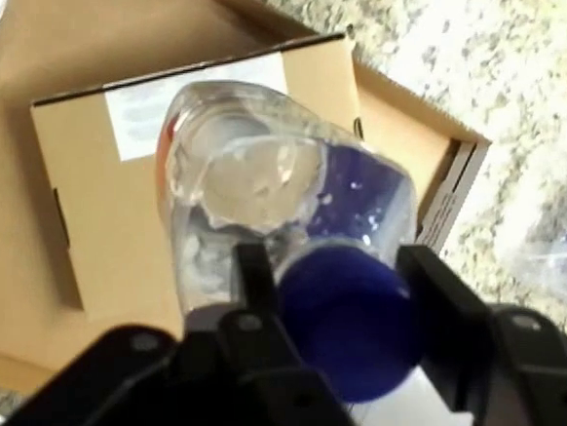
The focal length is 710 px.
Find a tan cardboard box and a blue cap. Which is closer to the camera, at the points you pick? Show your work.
Tan cardboard box: pixel (96, 125), depth: about 49.9 cm
Blue cap: pixel (348, 315), depth: about 15.1 cm
Compare the depths: 15.1 < 49.9
Answer: blue cap
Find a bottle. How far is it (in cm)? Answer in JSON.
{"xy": [270, 178], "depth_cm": 19.8}
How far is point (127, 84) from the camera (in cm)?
49.4
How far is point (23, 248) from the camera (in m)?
0.53
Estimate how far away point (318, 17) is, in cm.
57.3
